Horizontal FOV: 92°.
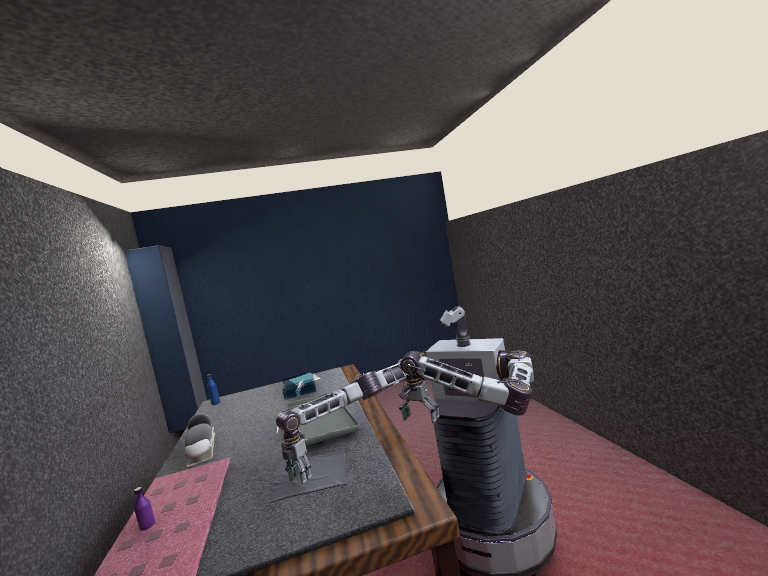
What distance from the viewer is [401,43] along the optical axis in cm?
215.5

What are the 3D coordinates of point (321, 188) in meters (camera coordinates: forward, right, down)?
(4.133, -0.693, -1.103)

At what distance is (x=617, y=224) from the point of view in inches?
87.52

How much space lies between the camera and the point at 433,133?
4082 mm

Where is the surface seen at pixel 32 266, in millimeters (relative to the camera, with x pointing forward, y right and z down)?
(2112, -1992, -122)

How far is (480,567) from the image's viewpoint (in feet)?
5.594

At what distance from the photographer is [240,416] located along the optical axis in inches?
93.21

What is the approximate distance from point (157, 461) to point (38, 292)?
5.872ft

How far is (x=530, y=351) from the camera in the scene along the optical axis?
333.9 cm

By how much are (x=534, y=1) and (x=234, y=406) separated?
302.5 cm

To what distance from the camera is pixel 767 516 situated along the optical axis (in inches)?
69.05

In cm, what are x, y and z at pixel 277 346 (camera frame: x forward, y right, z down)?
(411.0, -117.4, 64.5)

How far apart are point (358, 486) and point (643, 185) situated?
2086 millimetres

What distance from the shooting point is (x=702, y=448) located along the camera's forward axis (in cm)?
199.2

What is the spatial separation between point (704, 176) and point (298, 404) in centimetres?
235.4

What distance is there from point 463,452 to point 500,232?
2259 millimetres

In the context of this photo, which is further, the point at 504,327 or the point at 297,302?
the point at 297,302

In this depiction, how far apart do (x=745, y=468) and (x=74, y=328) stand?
382.7cm

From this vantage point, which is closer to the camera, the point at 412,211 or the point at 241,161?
the point at 241,161

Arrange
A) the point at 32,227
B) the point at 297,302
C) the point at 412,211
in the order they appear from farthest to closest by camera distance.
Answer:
the point at 412,211
the point at 297,302
the point at 32,227

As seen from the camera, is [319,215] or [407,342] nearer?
[319,215]

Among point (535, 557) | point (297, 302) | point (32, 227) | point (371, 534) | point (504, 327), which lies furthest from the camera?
point (297, 302)

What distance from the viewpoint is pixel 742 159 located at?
1.578 meters
